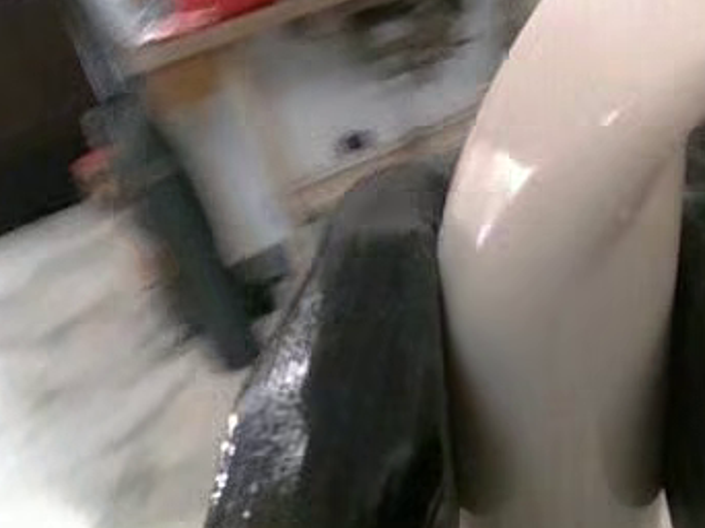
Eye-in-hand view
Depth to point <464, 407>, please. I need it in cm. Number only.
7.1
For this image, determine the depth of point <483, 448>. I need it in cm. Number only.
7.3
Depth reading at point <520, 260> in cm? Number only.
6.1
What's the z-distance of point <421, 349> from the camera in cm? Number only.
6.0
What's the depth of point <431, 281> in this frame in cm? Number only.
6.6
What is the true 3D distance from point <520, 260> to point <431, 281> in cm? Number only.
0.8
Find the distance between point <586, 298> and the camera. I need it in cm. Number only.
6.1
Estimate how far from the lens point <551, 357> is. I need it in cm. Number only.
6.4
